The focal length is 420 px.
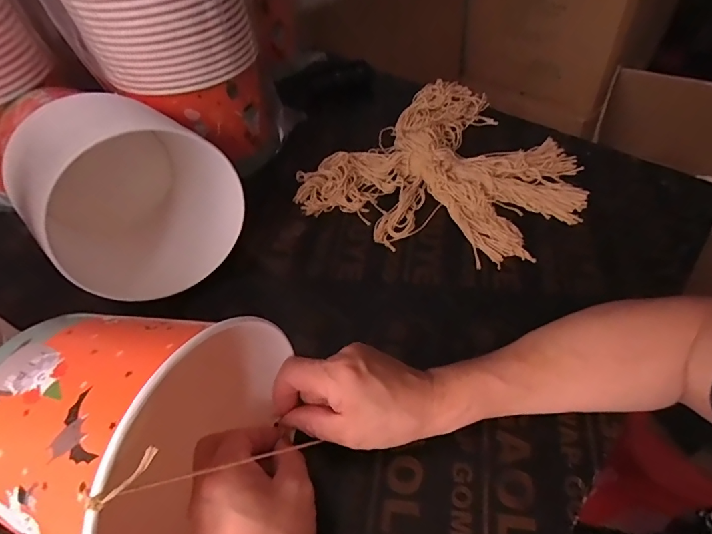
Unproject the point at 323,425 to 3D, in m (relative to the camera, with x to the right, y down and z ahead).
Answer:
(-0.021, 0.113, 0.305)

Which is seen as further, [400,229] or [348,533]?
[400,229]

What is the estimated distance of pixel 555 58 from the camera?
1.075m

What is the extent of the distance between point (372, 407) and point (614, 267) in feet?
1.013

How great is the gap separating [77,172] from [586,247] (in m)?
0.544

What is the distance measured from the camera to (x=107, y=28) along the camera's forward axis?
42.2 cm

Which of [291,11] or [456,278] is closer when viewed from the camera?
[456,278]

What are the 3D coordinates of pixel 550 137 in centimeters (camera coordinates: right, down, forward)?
(26.3, -17.5, 54.1)

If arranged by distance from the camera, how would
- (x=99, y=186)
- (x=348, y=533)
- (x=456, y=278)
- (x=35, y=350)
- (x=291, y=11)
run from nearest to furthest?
1. (x=35, y=350)
2. (x=348, y=533)
3. (x=456, y=278)
4. (x=99, y=186)
5. (x=291, y=11)

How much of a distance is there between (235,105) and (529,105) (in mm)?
1051

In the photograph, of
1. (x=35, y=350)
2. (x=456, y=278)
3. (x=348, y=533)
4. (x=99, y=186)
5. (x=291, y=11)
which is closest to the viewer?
(x=35, y=350)

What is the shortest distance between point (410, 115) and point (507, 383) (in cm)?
41.6

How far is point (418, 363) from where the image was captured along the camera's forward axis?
38.5 cm

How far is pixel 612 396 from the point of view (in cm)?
29.5

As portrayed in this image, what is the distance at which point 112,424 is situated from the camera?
0.208m

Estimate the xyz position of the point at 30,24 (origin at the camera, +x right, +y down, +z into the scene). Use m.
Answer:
(-0.351, -0.265, 0.500)

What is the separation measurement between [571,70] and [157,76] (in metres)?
1.091

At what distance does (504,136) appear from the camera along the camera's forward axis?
0.603 meters

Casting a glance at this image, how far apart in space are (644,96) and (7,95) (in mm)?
1170

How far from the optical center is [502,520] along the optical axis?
29.0 centimetres

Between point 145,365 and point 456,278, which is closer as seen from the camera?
point 145,365

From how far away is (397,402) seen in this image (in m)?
0.292

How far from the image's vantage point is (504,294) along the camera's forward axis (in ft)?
1.350
